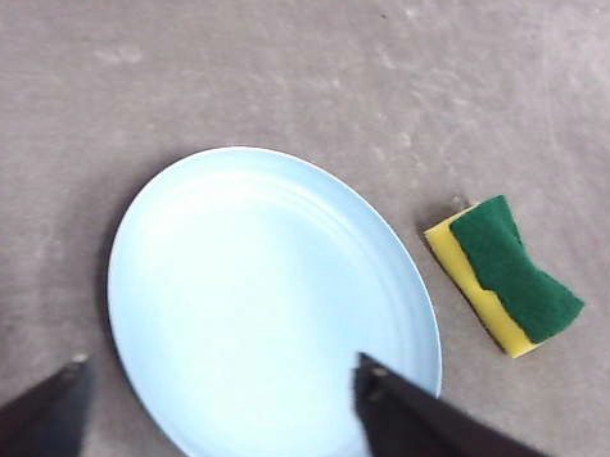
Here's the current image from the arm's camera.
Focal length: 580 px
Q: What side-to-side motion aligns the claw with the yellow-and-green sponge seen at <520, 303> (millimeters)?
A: It's 204 millimeters right.
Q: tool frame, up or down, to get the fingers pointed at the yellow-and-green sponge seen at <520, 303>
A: Move down.
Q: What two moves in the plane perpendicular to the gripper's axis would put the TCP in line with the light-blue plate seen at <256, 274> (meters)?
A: It's 0.019 meters right and 0.060 meters down in the gripper's frame.
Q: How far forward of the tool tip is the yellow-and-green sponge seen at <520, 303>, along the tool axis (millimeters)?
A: 253 millimeters.
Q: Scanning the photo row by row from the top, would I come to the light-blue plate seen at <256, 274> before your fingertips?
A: Yes.
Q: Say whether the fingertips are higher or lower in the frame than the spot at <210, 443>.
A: In the frame, the fingertips appear higher than the spot at <210, 443>.
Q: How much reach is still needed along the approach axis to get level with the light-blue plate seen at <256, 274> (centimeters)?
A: About 20.8 centimeters.
